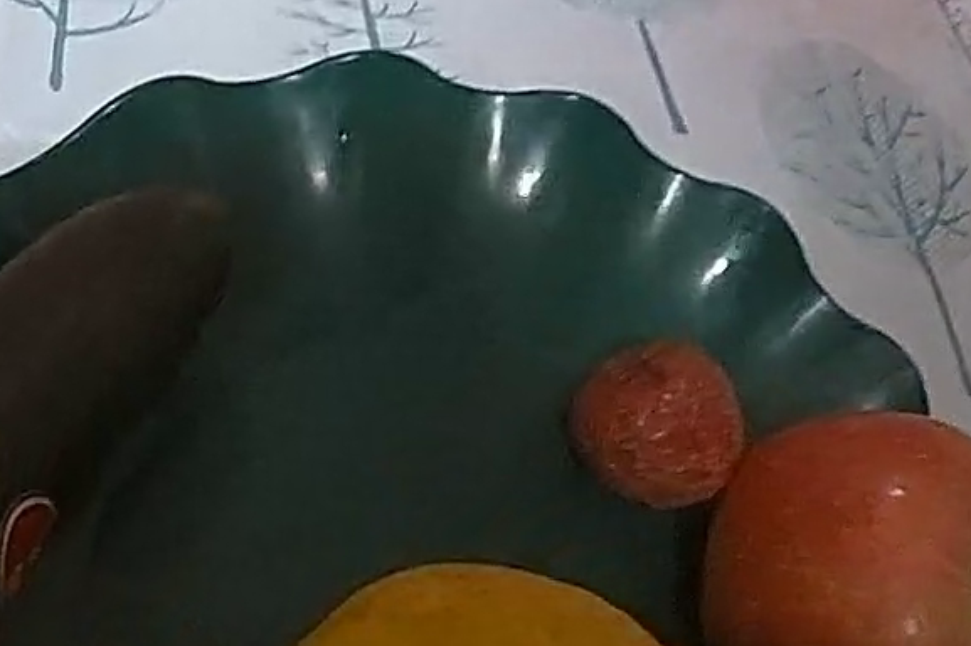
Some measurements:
From the camera's view, the space between the apple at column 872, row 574 and the small reddish fruit at column 657, row 421 lies on which side of the small reddish fruit at column 657, row 421, right or left?
right
Printing this photo line by line beginning at the top, would the apple start printing later than the small reddish fruit at column 657, row 421?
yes
If you walked around to the far side and faced the camera, would the apple be on your left or right relative to the small reddish fruit at column 657, row 421?
left
